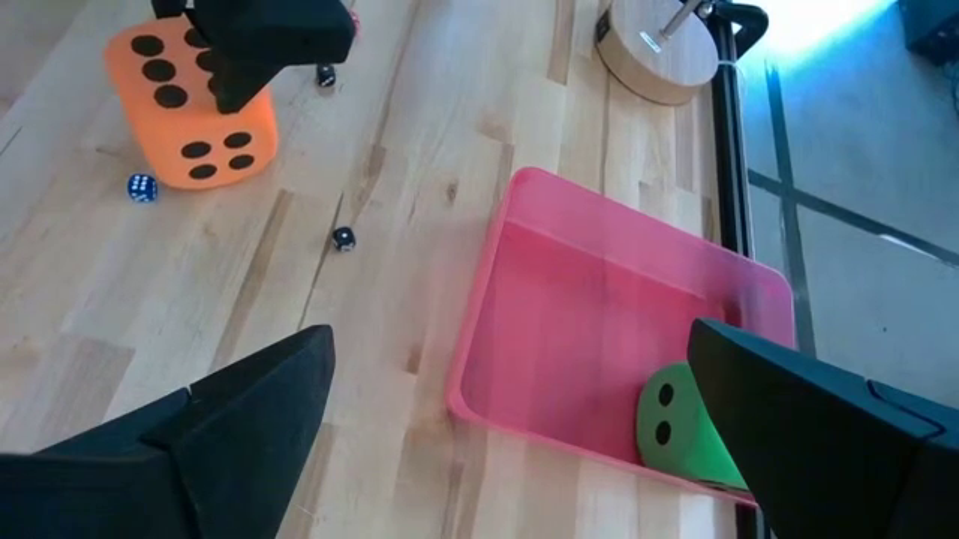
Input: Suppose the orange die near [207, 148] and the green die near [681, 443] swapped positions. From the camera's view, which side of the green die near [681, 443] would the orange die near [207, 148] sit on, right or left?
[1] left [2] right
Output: [2] right
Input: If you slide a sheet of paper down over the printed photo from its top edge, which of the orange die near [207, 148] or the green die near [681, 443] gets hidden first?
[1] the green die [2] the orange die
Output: [2] the orange die
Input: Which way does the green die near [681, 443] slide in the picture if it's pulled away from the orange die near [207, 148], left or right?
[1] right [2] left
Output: [1] right
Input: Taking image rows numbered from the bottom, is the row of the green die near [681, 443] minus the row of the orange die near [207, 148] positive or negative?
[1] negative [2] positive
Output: [1] negative
